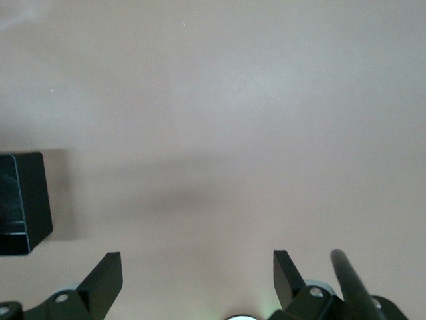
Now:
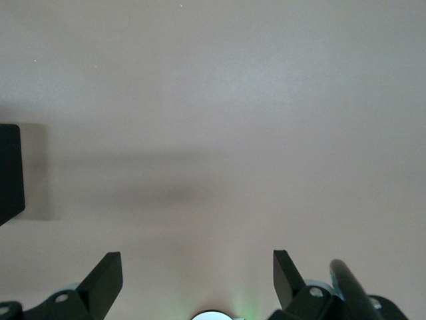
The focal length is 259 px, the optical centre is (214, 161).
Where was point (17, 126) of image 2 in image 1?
[40, 153]
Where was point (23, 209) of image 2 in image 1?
[51, 230]
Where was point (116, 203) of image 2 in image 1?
[138, 217]
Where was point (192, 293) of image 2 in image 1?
[219, 299]
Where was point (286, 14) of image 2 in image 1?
[285, 21]
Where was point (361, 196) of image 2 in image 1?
[378, 189]
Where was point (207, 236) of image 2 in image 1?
[228, 242]
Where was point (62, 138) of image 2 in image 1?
[82, 160]
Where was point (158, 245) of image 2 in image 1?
[181, 255]
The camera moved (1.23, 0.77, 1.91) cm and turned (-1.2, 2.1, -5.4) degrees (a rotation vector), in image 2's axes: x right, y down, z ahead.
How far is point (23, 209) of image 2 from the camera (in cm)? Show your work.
Same point in image 1: (51, 230)
Lens distortion: small
Without the rotation = (51, 230) rotated by (1.2, -2.1, 5.4) degrees = (33, 209)
Shift in x = 33 − 23 = 10 px
Pixels from centre = 33 − 214 = -181 px
Depth = (focal length × move right − pixels from centre × move ahead) ÷ shift = (259 × 1.23 − (-181) × 1.91) ÷ 10 = (318.57 − (-345.71)) ÷ 10 = 664.28 ÷ 10 = 66.4 cm
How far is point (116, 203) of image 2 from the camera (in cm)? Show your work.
Same point in image 1: (138, 217)
Lens distortion: small
Without the rotation = (138, 217) rotated by (1.2, -2.1, 5.4) degrees = (123, 204)
Shift in x = 123 − 116 = 7 px, too small to triangulate
Depth ≈ 66.2 cm
